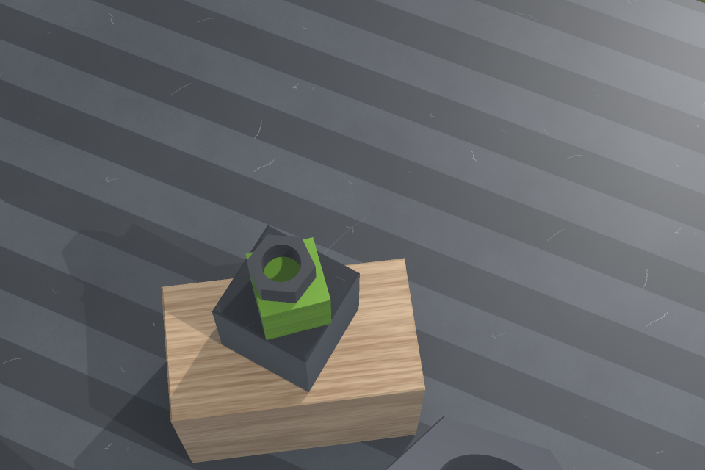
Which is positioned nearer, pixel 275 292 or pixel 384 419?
pixel 275 292

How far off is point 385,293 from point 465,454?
0.891 feet

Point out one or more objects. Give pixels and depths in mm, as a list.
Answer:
- nut (282, 250): 391 mm

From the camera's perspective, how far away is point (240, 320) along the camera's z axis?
0.41 m

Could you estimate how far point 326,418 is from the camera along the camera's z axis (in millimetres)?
461

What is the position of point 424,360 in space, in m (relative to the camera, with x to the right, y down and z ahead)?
(0.031, 0.054, 0.517)

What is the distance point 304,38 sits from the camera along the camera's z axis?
58.3cm

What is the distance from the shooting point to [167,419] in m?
0.51

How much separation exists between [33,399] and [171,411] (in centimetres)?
10.0

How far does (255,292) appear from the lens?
15.40 inches

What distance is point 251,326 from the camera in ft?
1.35

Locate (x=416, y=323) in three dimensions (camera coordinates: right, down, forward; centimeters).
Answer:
(2.8, 3.9, 52.4)

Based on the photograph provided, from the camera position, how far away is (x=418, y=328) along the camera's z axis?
523 millimetres

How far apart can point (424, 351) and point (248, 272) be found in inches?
4.98

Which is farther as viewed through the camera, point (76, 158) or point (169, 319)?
point (76, 158)

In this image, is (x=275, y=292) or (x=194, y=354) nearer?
(x=275, y=292)

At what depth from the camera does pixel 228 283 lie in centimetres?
45.8

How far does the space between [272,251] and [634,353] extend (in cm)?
20.2
